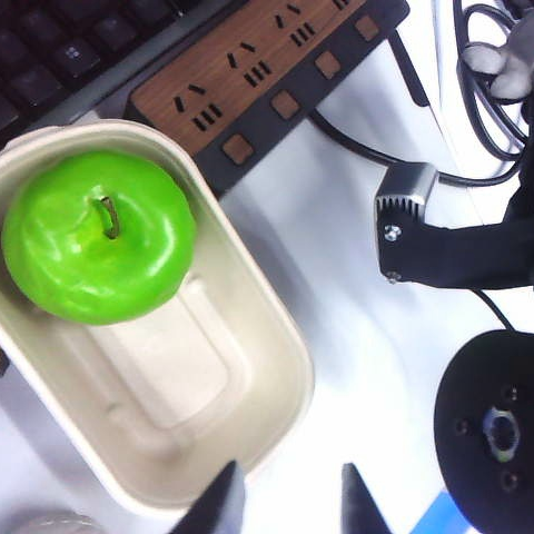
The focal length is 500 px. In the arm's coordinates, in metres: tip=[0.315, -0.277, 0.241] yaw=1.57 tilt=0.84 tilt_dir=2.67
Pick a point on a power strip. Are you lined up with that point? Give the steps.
Power strip: pixel (250, 78)
Going straight down, the gripper lands at: (149, 408)
Gap right in the picture ≈ 0.032 m
Gap up in the picture ≈ 0.186 m
Picture right, in the arm's axes = (cos(yaw), sin(yaw)) = (cos(1.57), sin(1.57)) = (0.001, 1.000)
Picture up, in the arm's axes = (-sin(yaw), cos(yaw)) = (-1.000, 0.001)
Move = gap right × picture right + gap up × picture up = 0.032 × (0.001, 1.000) + 0.186 × (-1.000, 0.001) = (-0.186, 0.032) m
Target = tip + move = (0.315, -0.277) + (-0.186, 0.032) = (0.129, -0.245) m
Distance to move = √((-0.186)² + 0.032²) = 0.189 m
Lined up (within 0.02 m)? 0.189 ≥ 0.02, so no
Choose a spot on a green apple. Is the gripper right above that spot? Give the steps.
Green apple: pixel (100, 228)
Going straight down, the gripper lands at: (149, 408)
Gap right in the picture ≈ -0.036 m
Gap up in the picture ≈ 0.078 m
Picture right, in the arm's axes = (cos(yaw), sin(yaw)) = (cos(1.57), sin(1.57)) = (0.001, 1.000)
Picture up, in the arm's axes = (-sin(yaw), cos(yaw)) = (-1.000, 0.001)
Move = gap right × picture right + gap up × picture up = -0.036 × (0.001, 1.000) + 0.078 × (-1.000, 0.001) = (-0.078, -0.036) m
Target = tip + move = (0.315, -0.277) + (-0.078, -0.036) = (0.237, -0.313) m
Distance to move = √((-0.078)² + (-0.036)²) = 0.086 m
Lined up (within 0.02 m)? 0.086 ≥ 0.02, so no
